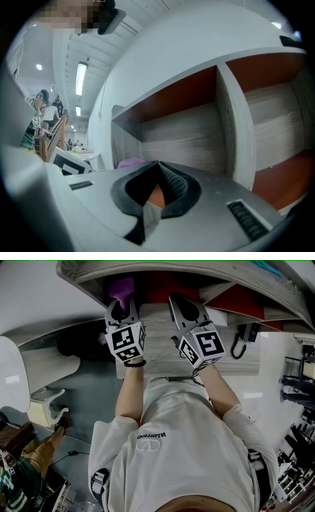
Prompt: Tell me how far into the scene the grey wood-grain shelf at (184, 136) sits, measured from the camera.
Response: 0.215m

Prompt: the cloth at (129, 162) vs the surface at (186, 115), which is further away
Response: the surface at (186, 115)

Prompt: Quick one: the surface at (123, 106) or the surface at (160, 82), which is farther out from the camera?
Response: the surface at (123, 106)

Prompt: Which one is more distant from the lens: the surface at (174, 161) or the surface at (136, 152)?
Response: the surface at (136, 152)

